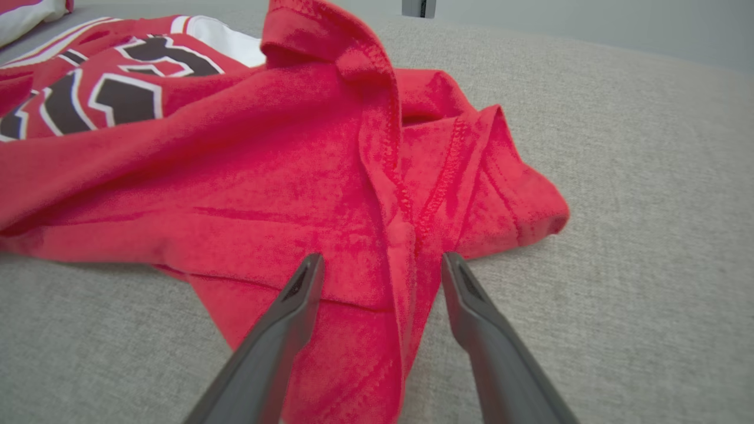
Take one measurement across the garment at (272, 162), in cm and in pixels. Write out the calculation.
Actual span ≈ 11.9 cm
Edge pixels: (195, 290), (358, 21)
Span in pixels = √((358 − 195)² + (290 − 21)²) = 315 px
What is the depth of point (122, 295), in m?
0.11
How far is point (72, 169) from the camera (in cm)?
11.0
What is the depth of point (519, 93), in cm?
18.2
